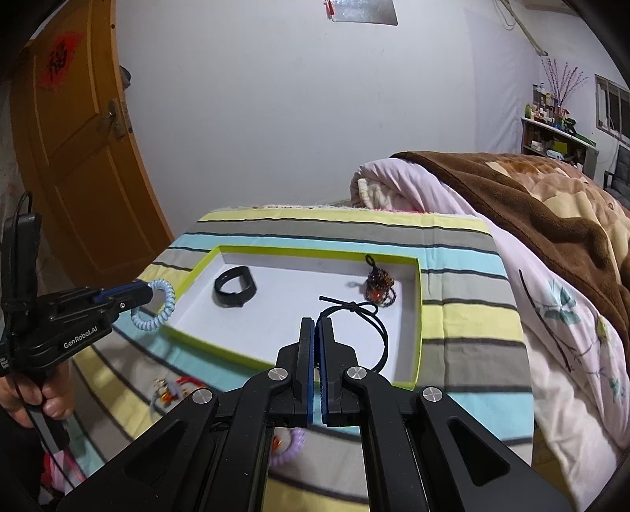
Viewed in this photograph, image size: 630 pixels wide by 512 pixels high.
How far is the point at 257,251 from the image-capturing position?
0.326 metres

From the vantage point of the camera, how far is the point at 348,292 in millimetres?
277

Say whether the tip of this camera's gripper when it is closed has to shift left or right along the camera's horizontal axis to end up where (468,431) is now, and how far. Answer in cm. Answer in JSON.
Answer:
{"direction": "right", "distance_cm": 4.3}

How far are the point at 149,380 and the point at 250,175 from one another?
4.020ft

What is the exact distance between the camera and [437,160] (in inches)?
22.31

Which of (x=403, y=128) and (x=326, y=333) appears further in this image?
(x=403, y=128)

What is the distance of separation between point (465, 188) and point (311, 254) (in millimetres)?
450

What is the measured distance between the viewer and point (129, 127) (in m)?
0.653

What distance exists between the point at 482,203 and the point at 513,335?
1.319ft

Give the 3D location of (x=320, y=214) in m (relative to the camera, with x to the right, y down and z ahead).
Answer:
(0.014, -0.091, 0.432)

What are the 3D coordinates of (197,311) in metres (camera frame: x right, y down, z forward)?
(-0.150, 0.060, 0.285)

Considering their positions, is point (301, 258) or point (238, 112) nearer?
point (301, 258)

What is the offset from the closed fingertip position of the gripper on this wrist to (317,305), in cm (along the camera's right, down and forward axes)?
(0.4, 0.9, 13.9)

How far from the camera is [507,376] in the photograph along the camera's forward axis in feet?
0.498

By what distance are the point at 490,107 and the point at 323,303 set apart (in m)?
1.995

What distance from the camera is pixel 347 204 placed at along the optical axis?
145.8 centimetres

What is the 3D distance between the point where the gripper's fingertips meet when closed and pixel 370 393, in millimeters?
66

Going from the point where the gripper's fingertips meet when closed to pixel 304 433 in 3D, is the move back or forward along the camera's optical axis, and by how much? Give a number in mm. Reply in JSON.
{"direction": "forward", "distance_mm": 33}

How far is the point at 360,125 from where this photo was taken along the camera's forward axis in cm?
117.6

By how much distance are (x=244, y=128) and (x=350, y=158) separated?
61.5cm

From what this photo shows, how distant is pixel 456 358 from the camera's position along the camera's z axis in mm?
183

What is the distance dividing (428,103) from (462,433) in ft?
5.385

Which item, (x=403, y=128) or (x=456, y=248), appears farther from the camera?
(x=403, y=128)

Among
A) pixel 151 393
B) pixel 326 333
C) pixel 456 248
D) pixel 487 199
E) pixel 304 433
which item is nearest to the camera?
pixel 326 333

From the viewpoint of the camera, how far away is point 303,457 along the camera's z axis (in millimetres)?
145

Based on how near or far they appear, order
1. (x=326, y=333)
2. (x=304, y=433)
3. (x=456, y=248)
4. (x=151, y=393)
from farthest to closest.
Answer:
(x=456, y=248)
(x=151, y=393)
(x=304, y=433)
(x=326, y=333)

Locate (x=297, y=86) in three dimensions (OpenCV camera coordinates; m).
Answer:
(-0.078, -0.910, 0.996)
